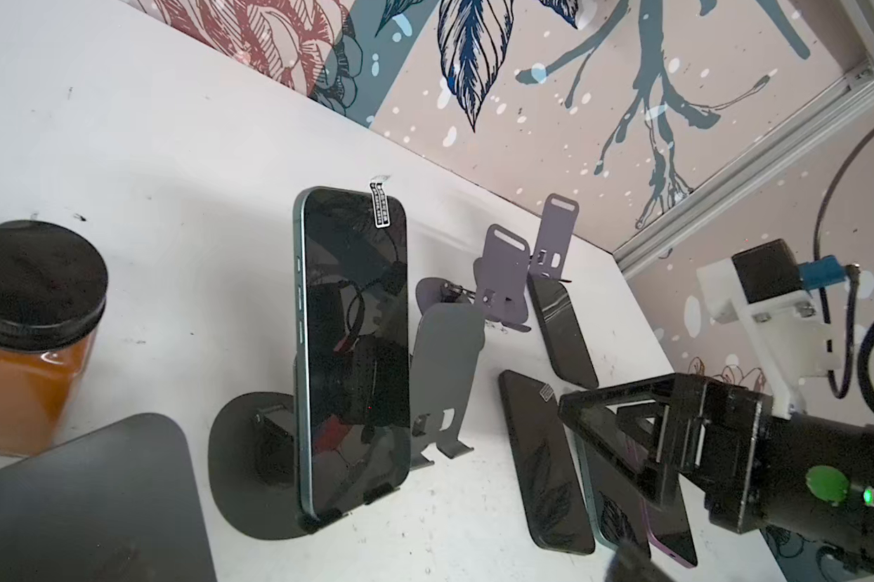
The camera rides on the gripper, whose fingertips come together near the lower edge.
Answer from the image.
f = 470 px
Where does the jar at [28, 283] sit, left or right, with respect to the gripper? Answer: Left.
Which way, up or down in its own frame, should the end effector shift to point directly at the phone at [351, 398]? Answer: Down.
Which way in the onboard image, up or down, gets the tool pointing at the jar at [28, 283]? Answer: Up.
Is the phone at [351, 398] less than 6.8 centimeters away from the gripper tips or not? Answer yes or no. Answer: No.
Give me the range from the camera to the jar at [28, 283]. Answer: ~15.3 centimeters.
